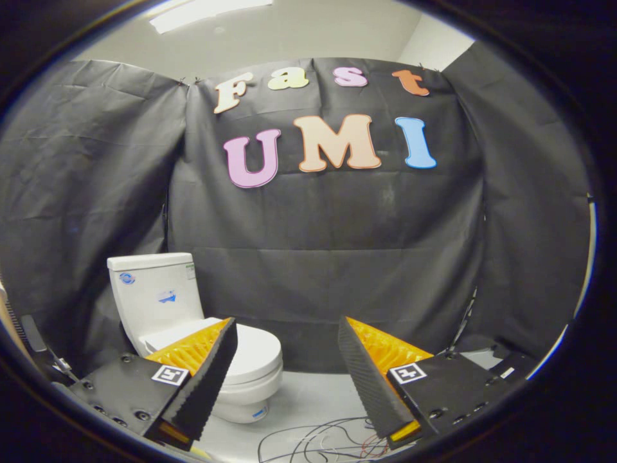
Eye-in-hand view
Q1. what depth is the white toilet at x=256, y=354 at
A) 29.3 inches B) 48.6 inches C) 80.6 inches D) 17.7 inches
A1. D) 17.7 inches

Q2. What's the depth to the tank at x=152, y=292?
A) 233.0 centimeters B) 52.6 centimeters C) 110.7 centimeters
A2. B) 52.6 centimeters

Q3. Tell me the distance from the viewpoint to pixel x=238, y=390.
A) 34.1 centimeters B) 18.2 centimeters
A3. A) 34.1 centimeters

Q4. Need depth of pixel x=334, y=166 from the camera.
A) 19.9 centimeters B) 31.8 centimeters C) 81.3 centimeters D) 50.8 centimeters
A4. C) 81.3 centimeters

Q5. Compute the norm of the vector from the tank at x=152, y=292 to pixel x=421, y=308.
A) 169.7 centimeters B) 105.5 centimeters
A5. B) 105.5 centimeters

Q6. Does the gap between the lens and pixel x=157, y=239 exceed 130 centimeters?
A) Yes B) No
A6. B) No

